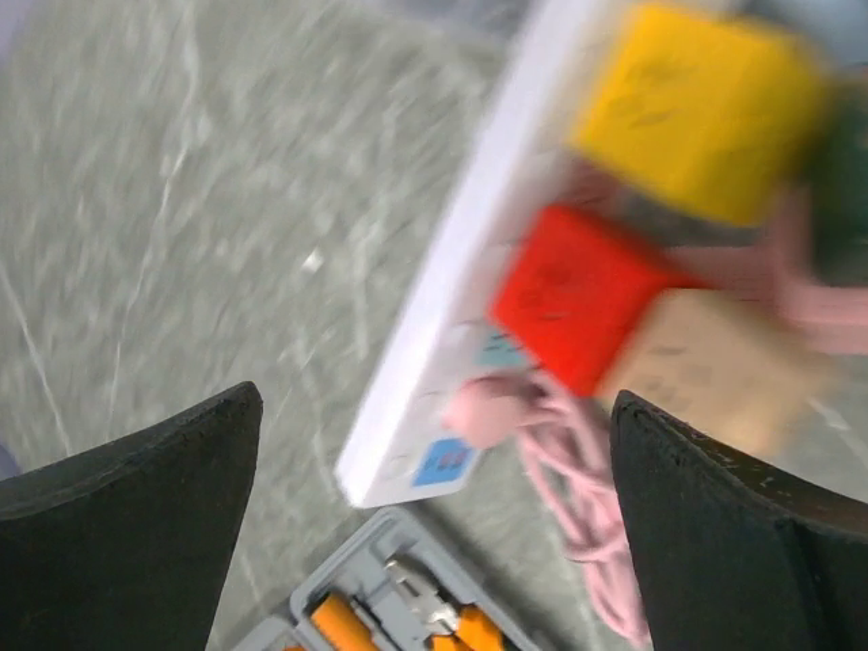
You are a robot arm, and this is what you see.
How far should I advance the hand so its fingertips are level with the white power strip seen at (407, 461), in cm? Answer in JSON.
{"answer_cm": 5.8}
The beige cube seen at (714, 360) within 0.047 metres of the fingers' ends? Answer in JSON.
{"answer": false}
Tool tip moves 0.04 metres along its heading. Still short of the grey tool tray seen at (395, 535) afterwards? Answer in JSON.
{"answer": true}
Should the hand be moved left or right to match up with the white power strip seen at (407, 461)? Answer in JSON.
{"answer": "left"}
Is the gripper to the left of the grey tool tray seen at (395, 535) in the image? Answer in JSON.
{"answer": false}
